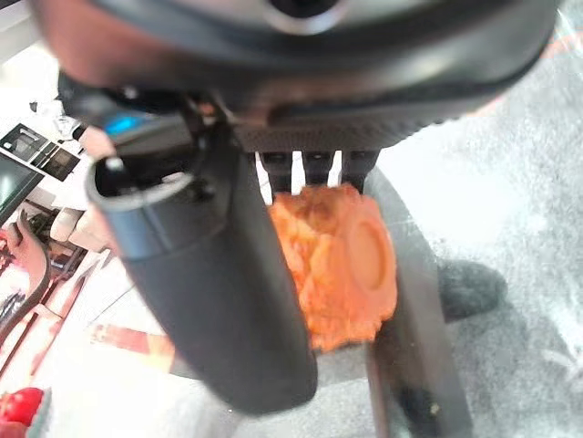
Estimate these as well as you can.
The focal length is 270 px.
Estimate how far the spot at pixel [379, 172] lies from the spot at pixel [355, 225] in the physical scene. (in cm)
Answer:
I'd say 12.7 cm.
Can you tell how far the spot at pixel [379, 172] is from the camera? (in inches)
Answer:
Maybe 8.6 in.
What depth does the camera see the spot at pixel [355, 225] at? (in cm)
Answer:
I'd estimate 10.9 cm.
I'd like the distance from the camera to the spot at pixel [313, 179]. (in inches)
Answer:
Estimated at 5.1 in.
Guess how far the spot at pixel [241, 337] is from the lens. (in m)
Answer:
It's 0.062 m away.
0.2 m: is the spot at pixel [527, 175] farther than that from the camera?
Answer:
no
